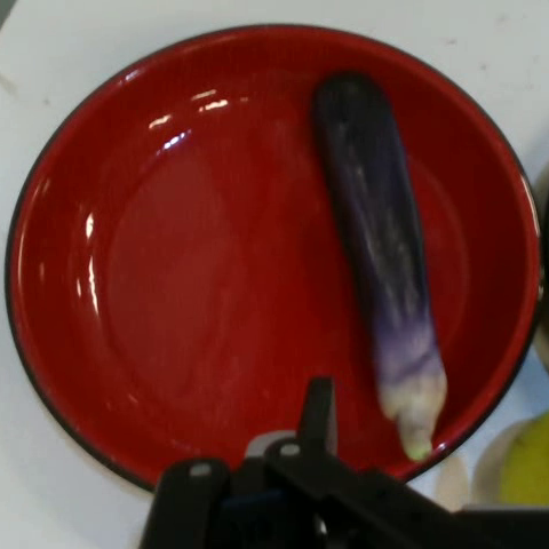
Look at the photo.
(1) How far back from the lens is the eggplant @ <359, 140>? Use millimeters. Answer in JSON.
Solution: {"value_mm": 331}
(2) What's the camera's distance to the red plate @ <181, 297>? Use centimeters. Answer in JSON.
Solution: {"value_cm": 33.7}
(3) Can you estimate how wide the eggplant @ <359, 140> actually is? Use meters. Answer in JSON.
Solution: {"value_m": 0.032}
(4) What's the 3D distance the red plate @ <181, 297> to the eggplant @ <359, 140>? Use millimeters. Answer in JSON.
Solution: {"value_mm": 115}
